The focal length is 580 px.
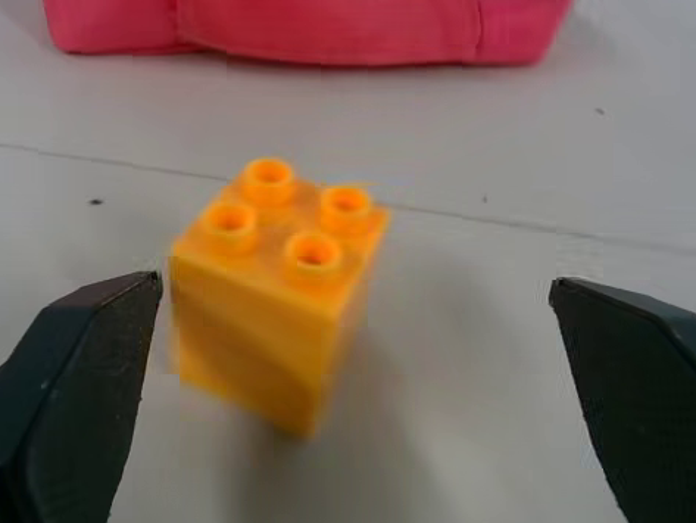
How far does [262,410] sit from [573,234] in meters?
0.122

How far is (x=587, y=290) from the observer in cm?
9.3

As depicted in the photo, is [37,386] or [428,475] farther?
[428,475]

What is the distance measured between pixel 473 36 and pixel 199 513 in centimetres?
22.0

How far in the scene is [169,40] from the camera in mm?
238

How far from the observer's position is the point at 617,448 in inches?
3.21

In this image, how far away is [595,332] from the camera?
0.090 metres

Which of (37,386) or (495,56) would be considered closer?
(37,386)

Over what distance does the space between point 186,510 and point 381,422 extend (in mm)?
45

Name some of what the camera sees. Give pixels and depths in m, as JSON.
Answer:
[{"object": "orange-yellow cube", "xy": [278, 292], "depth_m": 0.102}]

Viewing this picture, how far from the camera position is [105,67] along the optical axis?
0.787 ft

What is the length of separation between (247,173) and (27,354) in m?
0.061

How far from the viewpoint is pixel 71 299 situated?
0.077 meters

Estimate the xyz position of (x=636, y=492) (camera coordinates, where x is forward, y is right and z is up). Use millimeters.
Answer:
(77, 38, -30)

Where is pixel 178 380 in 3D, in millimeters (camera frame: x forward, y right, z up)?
(128, -38, -27)

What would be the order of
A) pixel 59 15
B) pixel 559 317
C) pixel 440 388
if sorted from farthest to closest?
pixel 59 15 > pixel 440 388 > pixel 559 317

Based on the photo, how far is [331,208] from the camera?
0.115 m

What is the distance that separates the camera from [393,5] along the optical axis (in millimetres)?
238
